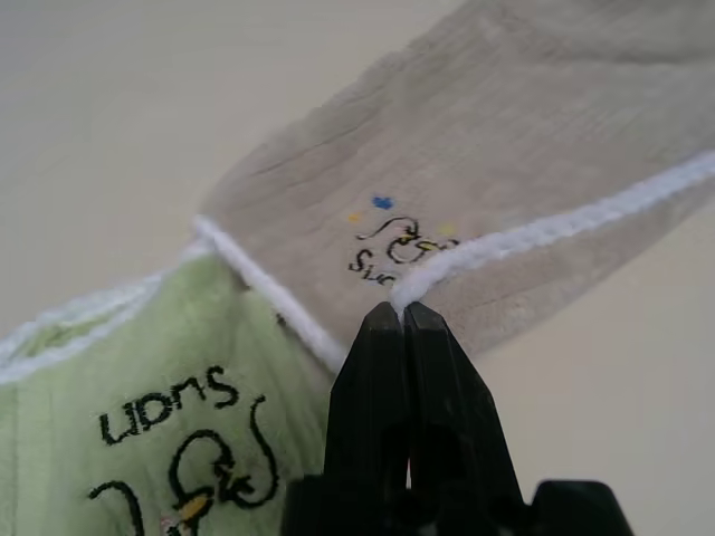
(1) Tell me if the point at (317, 96) is beyond 20 cm from the camera. (yes/no)
Solution: yes
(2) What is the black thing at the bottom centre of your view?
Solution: Your gripper's jaws
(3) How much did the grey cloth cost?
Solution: Can't tell from the photo.
(4) Compared to the green towel at (135, 414), how much farther from the lens is the point at (201, 85)? Measure in cm. No need to be exact.
Solution: How much farther the point at (201, 85) is than the green towel at (135, 414) from the camera: 20 cm.
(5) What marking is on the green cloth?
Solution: It has dark embroidered lettering and a curvy stitched bird-like design.
